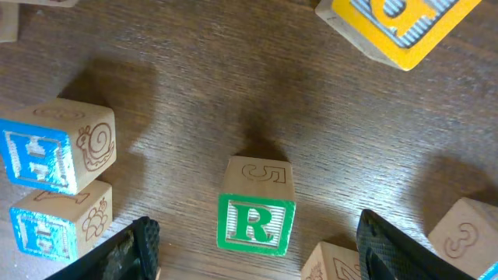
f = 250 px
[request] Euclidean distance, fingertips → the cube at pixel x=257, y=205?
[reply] 1 centimetre
